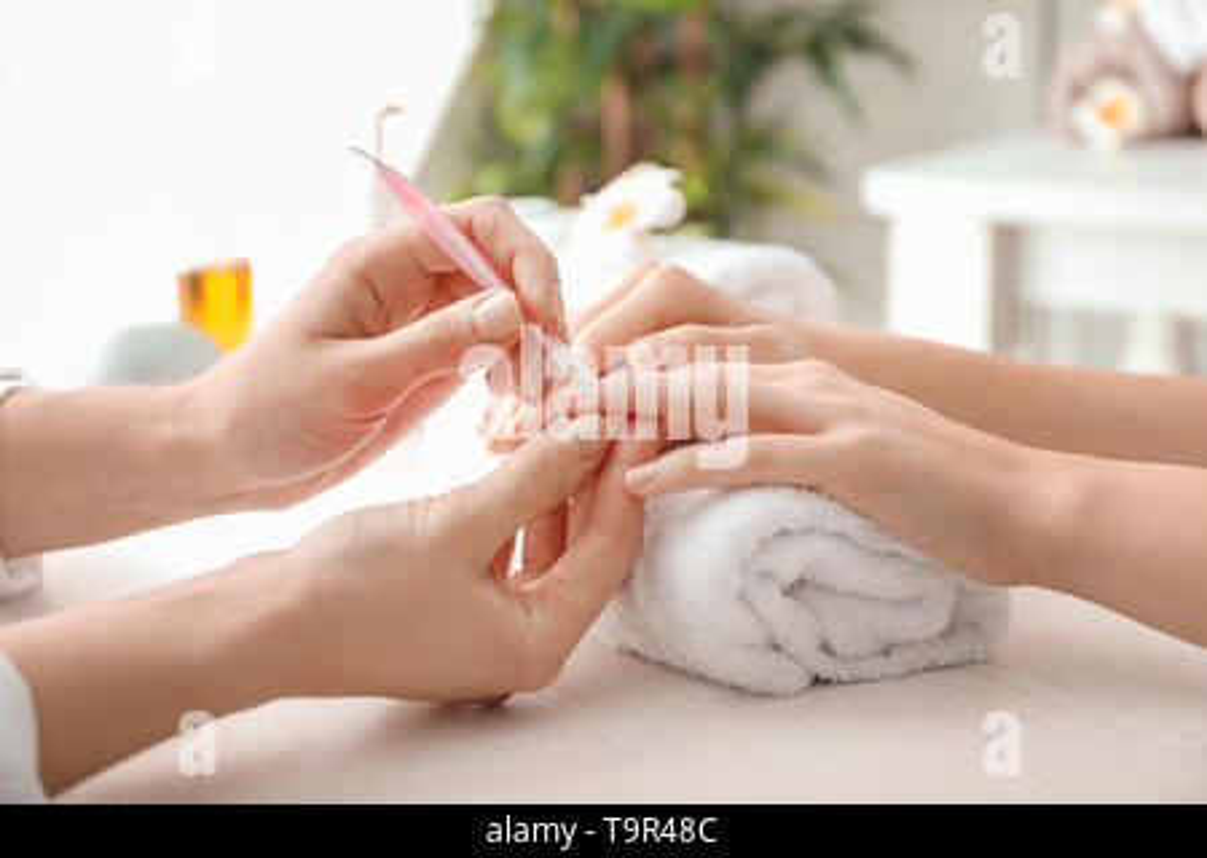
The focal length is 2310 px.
How far is the white towel near 795,596 from me, looking through this camera?
A) 50 centimeters B) 86 centimeters

B)

